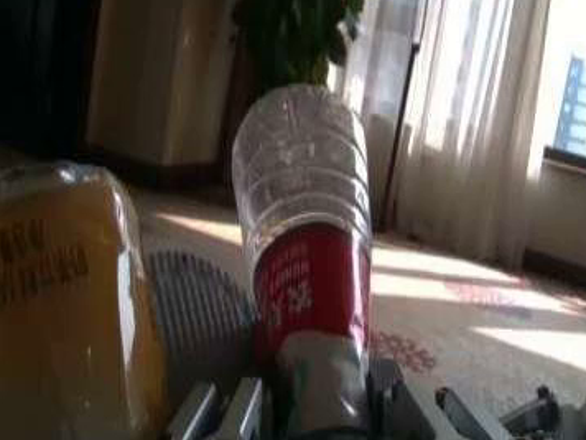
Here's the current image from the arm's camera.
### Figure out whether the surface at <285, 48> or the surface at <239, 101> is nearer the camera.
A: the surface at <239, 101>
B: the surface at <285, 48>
B

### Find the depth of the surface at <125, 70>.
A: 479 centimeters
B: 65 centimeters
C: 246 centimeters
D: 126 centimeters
C

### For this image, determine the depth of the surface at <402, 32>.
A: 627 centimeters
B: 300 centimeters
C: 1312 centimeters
B

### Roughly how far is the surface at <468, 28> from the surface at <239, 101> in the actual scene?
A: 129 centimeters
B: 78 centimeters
A

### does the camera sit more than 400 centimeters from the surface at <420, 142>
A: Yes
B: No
B

